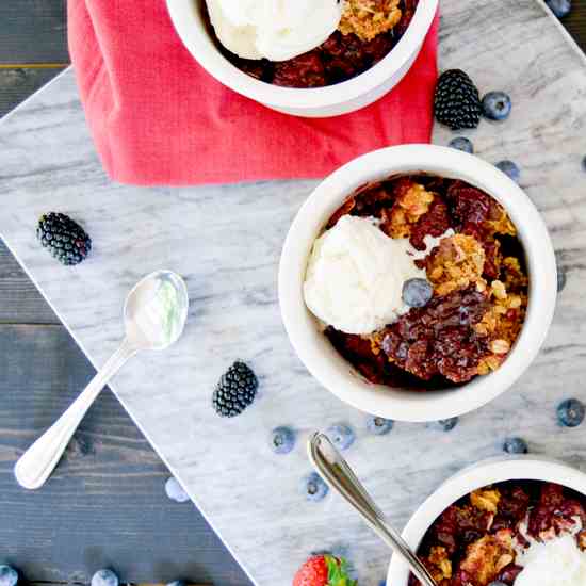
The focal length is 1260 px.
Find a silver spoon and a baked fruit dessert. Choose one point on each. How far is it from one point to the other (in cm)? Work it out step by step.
Silver spoon: at (142, 335), depth ≈ 57.9 cm
Baked fruit dessert: at (419, 281), depth ≈ 47.5 cm
Gap in the image plane ≈ 12.0 cm
Depth gap = 57.9 - 47.5 = 10.4 cm
Straight-line distance = √(gap in the image plane² + depth gap²) = √(12.0² + 10.4²) = 15.9 cm
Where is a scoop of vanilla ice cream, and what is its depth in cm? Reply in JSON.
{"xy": [358, 276], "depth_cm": 48.1}
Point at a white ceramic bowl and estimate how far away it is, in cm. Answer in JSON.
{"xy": [326, 352], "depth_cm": 50.0}
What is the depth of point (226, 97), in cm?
55.3
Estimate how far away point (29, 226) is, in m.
0.592
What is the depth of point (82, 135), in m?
0.584
